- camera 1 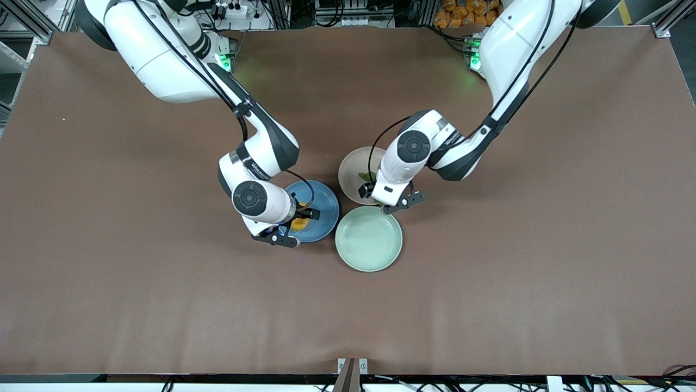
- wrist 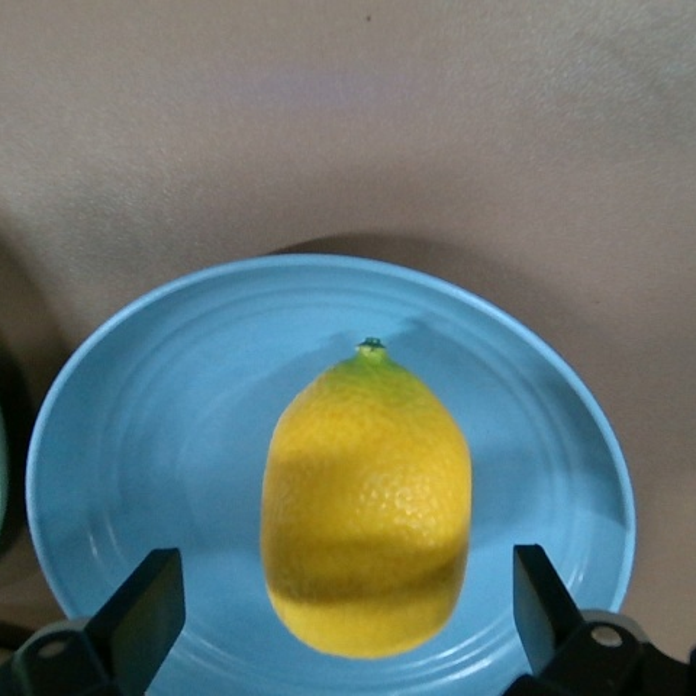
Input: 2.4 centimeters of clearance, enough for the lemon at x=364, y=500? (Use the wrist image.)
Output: no
